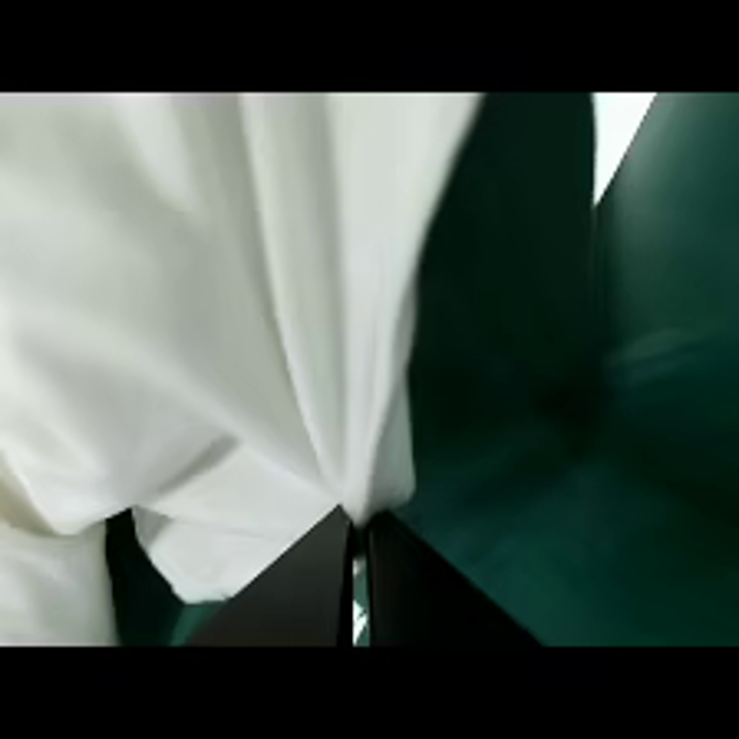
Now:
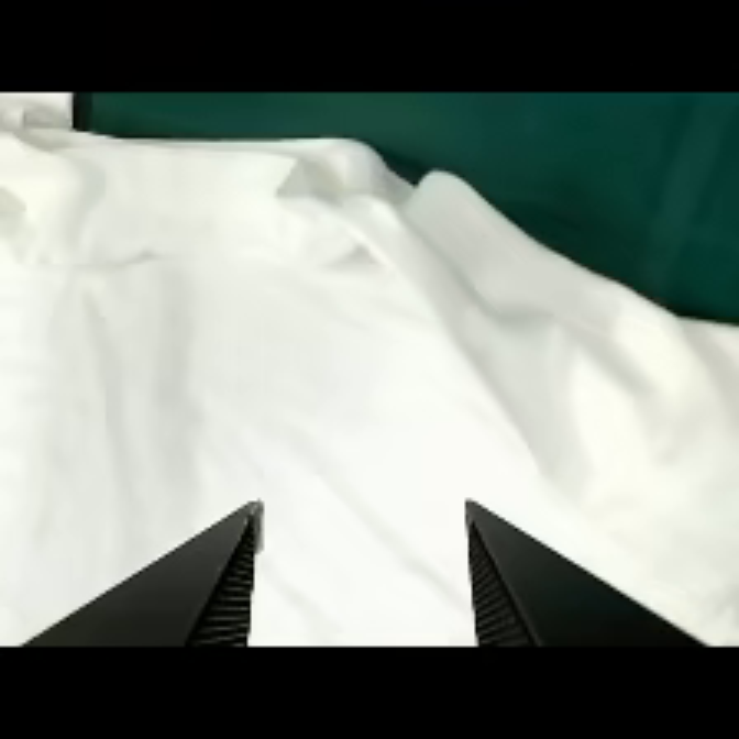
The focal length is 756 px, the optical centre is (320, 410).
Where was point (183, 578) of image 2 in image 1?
on the gripper
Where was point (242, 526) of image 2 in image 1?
on the gripper
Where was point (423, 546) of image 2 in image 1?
out of view
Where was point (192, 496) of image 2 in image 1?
out of view
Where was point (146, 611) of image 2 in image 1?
on the gripper
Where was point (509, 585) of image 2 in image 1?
on the gripper
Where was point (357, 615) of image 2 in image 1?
out of view
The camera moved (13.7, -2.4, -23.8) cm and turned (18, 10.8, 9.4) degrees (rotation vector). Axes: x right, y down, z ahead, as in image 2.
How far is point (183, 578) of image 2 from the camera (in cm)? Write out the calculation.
Same point in image 1: it moves with the camera, so can't triangulate
Depth by eye ≈ 12.4 cm
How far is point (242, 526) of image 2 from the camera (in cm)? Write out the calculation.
Same point in image 1: it moves with the camera, so can't triangulate
Depth by eye ≈ 15.0 cm
